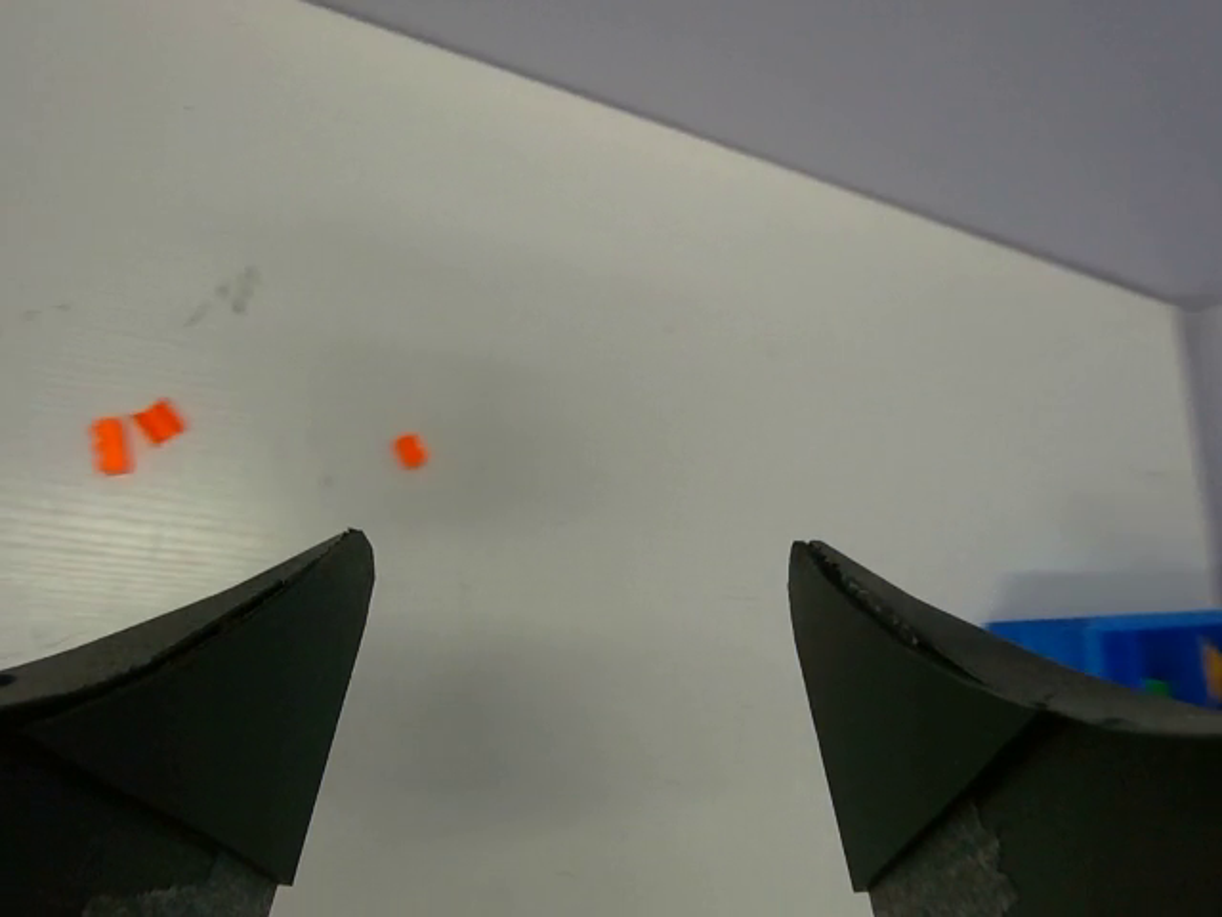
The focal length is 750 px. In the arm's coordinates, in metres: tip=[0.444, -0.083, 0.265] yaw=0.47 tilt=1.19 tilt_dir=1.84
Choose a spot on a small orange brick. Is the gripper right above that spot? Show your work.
Small orange brick: at (409, 447)
Going straight down, the gripper lands at: (365, 615)
Offset right in the image ~ 0.013 m
Offset up in the image ~ 0.085 m
Image right, in the arm's axes = (cos(yaw), sin(yaw)) = (cos(0.47), sin(0.47)) = (0.892, 0.453)
Image up, in the arm's axes = (-sin(yaw), cos(yaw)) = (-0.453, 0.892)
Move = offset right * image right + offset up * image up = 0.013 * (0.892, 0.453) + 0.085 * (-0.453, 0.892) = (-0.027, 0.082) m
New position = tip + move = (0.444, -0.083) + (-0.027, 0.082) = (0.417, -0.001) m
Length of the move = sqrt((-0.027)**2 + 0.082**2) = 0.086 m
Lined up (within 0.02 m)? 0.086 >= 0.02, so no
